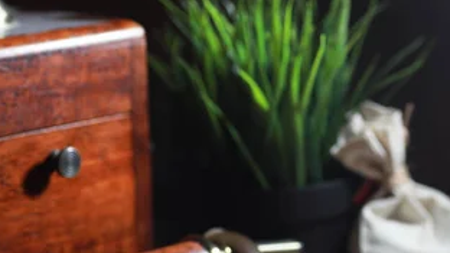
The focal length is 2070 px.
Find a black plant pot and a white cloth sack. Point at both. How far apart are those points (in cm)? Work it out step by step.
Black plant pot: at (302, 224), depth ≈ 125.3 cm
White cloth sack: at (403, 229), depth ≈ 127.8 cm
Difference in the image plane ≈ 6.3 cm
Depth difference = 127.8 − 125.3 = 2.5 cm
Total distance = √(difference in the image plane² + depth difference²) = √(6.3² + 2.5²) = 6.8 cm
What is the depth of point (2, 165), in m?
1.138
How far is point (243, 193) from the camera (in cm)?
125.1
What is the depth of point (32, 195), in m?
1.155
